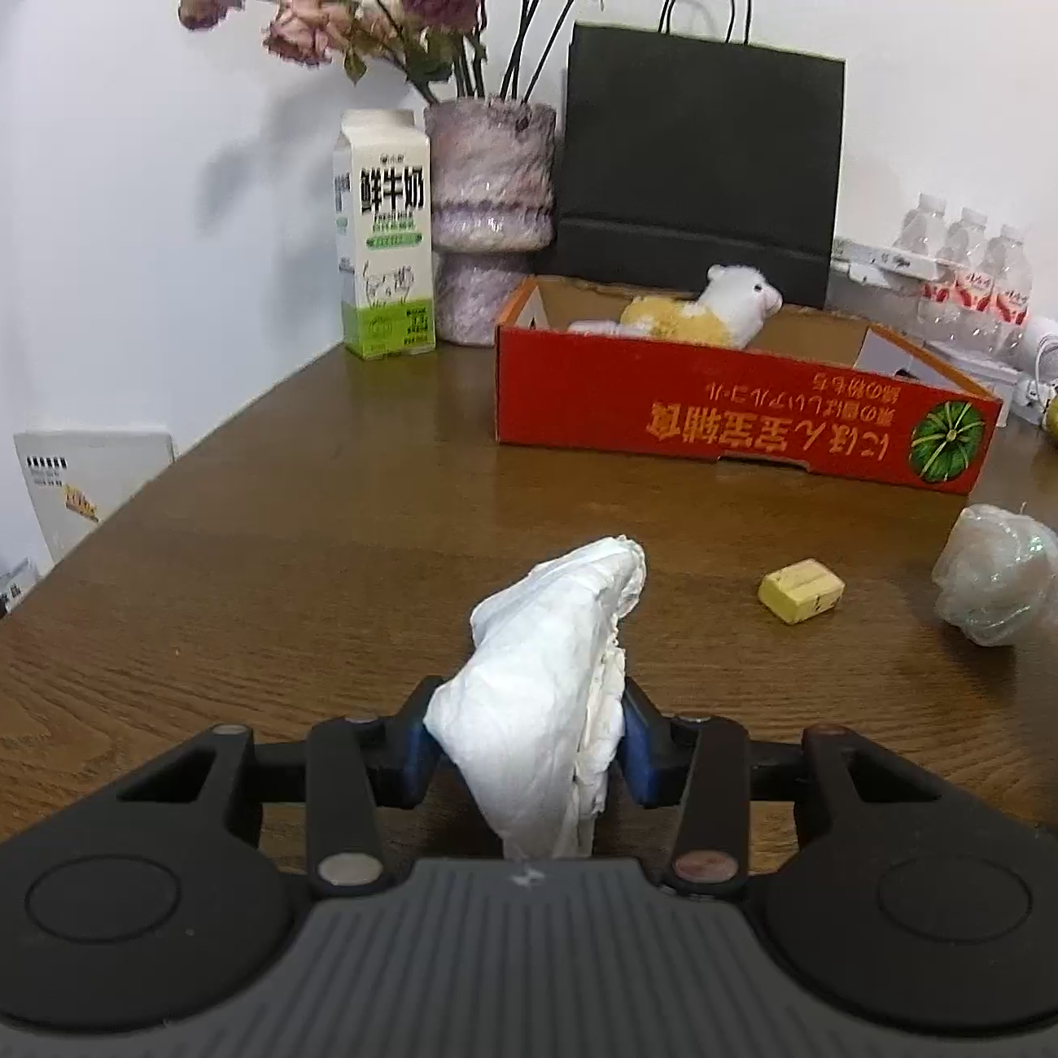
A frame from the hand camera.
(1) Which half of the picture would contain the plush toy, right or left, after a flip that keeps the top and bottom edges where they are?
Solution: left
(2) After rotating the frame by 180°, which direction from the yellow block at (802, 589), left or right, would you look to find the crumpled white tissue?
Solution: right
(3) Along the image's horizontal, which way should someone push the crumpled white tissue to move it toward the yellow block at (802, 589), right or left?
Solution: right
